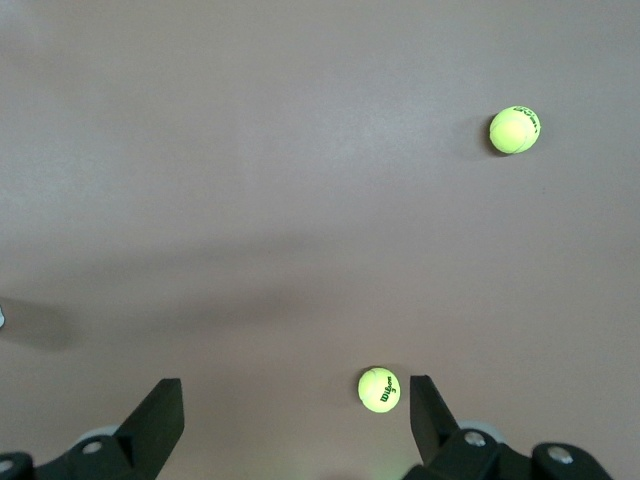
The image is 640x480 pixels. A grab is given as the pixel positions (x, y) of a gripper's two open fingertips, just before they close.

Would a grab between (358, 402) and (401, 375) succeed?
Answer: Yes

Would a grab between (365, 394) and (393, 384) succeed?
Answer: No

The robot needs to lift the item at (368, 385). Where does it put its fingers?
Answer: [[353, 393], [404, 381]]

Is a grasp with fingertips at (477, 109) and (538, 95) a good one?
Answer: No

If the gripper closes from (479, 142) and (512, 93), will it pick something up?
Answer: No

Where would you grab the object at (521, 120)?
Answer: [[506, 101], [515, 159]]

